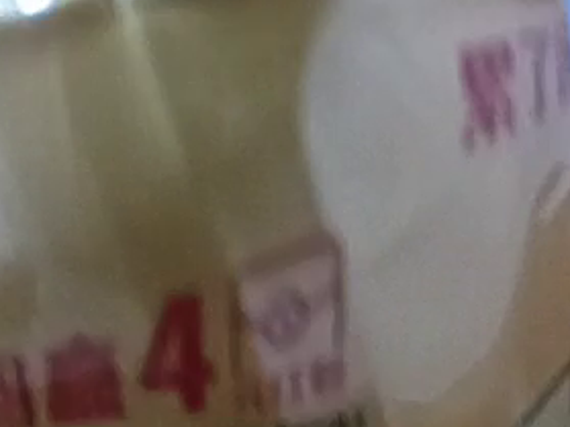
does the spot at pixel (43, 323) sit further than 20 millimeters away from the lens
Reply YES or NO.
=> YES
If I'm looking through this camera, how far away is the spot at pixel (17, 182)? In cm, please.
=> 3.6 centimeters
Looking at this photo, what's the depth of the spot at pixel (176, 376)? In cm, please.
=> 3.8 centimeters
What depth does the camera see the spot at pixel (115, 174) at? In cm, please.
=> 3.6 centimeters
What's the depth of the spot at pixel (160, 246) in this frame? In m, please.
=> 0.037 meters
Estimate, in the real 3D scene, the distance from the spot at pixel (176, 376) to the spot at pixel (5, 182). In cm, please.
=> 1.4 centimeters
